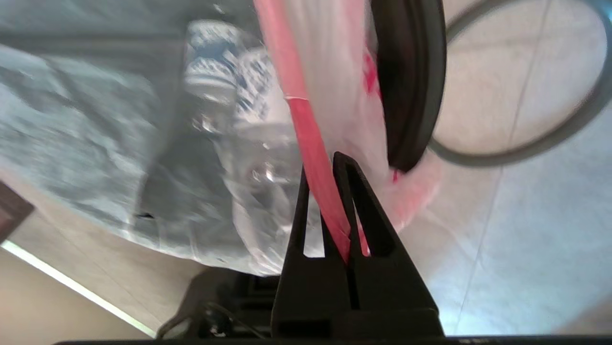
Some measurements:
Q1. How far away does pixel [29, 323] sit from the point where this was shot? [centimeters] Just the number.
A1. 81.9

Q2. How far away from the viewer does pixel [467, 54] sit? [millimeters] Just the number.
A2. 390

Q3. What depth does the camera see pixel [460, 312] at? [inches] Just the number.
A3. 33.1

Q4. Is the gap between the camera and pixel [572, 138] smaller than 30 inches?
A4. yes

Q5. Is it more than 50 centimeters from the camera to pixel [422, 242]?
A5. yes

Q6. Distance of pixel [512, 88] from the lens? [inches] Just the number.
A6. 16.3

